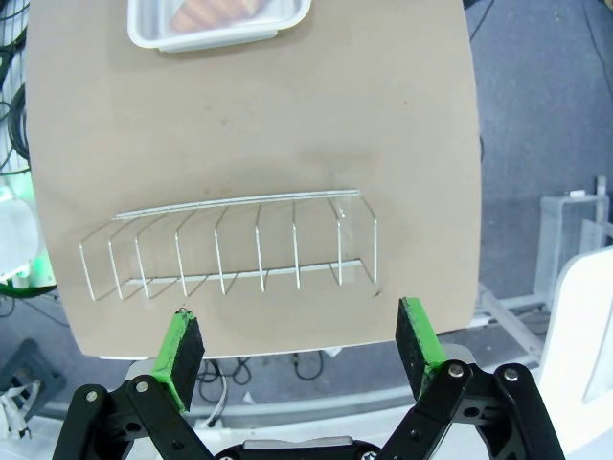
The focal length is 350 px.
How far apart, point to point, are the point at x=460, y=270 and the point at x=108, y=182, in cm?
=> In the real scene, the point at x=460, y=270 and the point at x=108, y=182 are separated by 46.6 cm, point to point.
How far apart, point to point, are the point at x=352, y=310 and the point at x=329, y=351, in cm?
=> In the real scene, the point at x=352, y=310 and the point at x=329, y=351 are separated by 110.8 cm, point to point.
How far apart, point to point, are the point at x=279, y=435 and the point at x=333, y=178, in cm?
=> In the real scene, the point at x=279, y=435 and the point at x=333, y=178 are separated by 141.0 cm, point to point.
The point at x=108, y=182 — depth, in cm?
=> The point at x=108, y=182 lies at roughly 38.2 cm from the camera.
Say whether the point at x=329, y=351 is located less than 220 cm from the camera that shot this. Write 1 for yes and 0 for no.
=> 1
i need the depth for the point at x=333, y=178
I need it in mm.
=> The z-distance from the camera to the point at x=333, y=178 is 394 mm.
